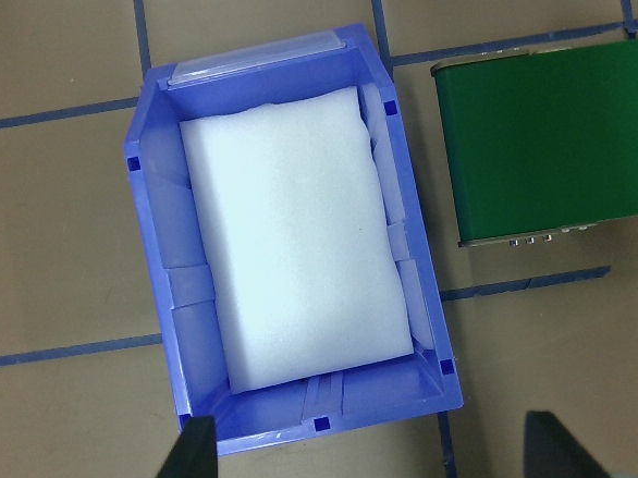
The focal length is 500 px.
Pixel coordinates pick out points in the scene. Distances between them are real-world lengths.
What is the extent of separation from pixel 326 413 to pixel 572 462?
264 millimetres

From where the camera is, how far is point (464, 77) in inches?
16.83

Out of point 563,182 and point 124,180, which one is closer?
point 563,182

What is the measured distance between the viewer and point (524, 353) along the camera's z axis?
48.6 centimetres

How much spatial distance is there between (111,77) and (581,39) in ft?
1.555

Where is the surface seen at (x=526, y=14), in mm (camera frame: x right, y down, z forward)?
(206, -223, 499)

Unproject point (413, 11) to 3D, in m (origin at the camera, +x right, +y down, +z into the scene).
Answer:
(0.094, -0.228, 0.505)

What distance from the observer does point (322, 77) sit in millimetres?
460

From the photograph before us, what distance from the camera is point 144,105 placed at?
16.40 inches

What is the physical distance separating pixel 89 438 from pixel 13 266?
7.51 inches

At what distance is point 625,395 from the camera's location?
47.9cm

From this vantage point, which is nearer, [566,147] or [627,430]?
[566,147]

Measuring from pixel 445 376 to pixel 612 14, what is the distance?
1.325ft

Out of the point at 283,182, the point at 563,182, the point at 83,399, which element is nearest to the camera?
the point at 563,182

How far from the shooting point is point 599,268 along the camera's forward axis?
1.591ft

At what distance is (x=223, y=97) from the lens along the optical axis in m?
0.463

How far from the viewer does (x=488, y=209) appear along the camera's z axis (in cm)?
42.3
